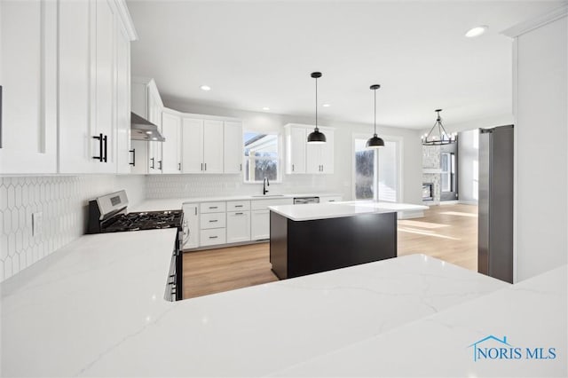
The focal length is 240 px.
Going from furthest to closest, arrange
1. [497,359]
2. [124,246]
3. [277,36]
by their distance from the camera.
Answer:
[277,36], [124,246], [497,359]

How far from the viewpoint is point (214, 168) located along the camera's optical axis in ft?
14.4

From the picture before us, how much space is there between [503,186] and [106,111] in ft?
10.5

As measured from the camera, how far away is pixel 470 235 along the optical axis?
195 inches

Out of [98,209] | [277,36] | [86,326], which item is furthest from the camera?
[277,36]

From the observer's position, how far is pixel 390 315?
65 cm

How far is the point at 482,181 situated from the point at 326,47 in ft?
7.05

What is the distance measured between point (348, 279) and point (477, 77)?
4110mm

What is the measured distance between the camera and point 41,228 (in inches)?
48.0

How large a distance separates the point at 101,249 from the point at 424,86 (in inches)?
176

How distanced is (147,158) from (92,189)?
1.02 metres

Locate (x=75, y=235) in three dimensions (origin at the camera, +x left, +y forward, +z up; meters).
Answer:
(1.42, 1.63, -0.32)

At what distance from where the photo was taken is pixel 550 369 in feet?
1.32

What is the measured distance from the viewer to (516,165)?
6.76 ft

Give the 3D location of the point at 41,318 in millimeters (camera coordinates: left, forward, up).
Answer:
(722, 709, -387)

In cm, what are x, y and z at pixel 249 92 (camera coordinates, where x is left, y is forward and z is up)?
(56, 393, 159)

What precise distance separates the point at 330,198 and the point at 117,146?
431 cm

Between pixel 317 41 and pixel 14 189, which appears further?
pixel 317 41

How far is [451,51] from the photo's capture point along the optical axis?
272cm

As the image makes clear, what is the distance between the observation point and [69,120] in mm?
850

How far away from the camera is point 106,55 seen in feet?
4.14

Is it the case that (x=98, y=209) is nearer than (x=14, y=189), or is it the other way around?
(x=14, y=189)

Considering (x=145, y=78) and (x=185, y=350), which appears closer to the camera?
(x=185, y=350)
